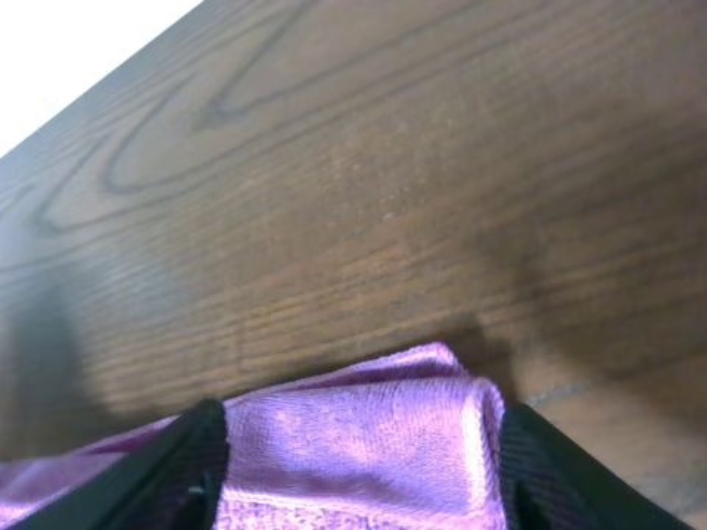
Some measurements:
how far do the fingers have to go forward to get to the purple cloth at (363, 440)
5.1 centimeters.

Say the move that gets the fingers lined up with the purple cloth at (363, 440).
Right: 0.1 centimeters / down: 5.2 centimeters.

